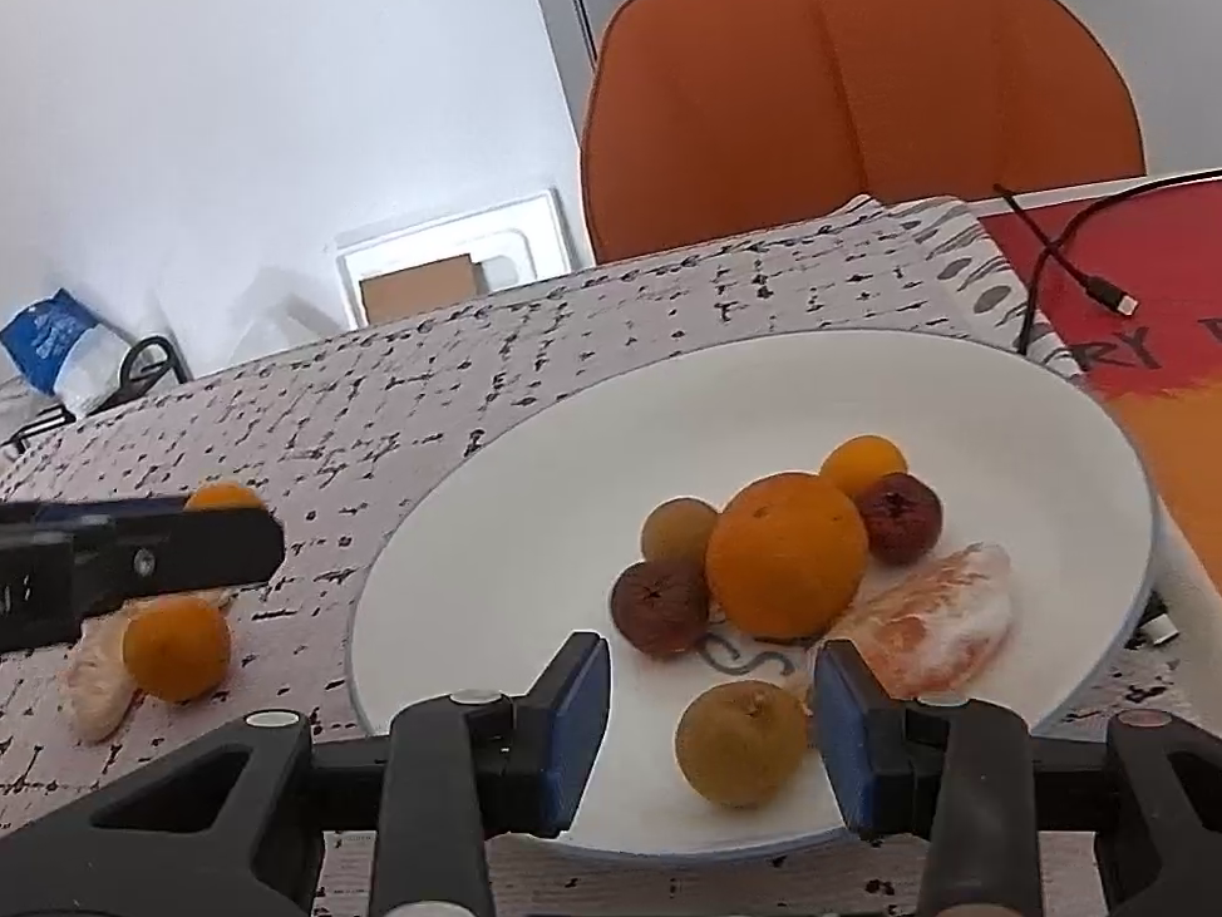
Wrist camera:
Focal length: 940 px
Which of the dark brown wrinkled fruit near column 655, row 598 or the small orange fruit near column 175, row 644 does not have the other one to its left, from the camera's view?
the small orange fruit

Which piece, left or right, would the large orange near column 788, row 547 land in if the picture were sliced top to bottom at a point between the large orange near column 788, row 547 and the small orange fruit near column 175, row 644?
right

